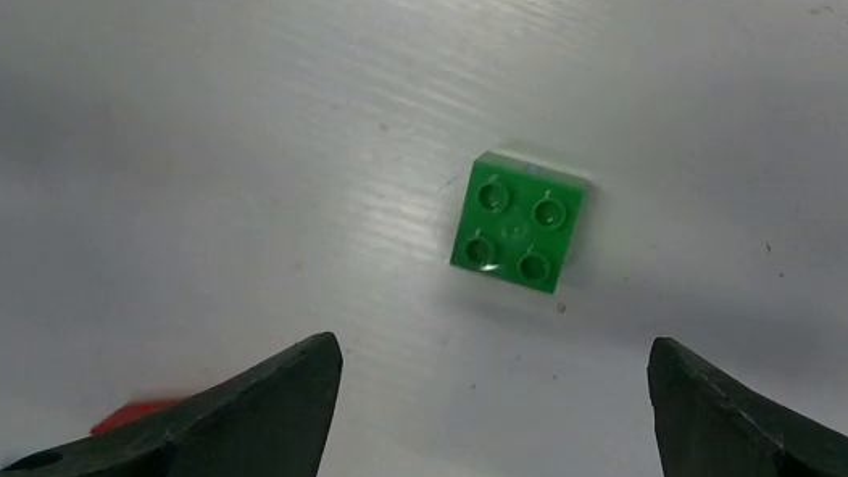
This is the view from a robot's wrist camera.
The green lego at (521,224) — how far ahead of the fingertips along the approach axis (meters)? 0.044 meters ahead.
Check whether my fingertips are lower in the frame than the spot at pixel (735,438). No.
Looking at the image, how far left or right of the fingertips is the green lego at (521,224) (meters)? About 0.007 meters right.
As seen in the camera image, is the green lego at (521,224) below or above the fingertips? In the camera image, the green lego at (521,224) is above the fingertips.
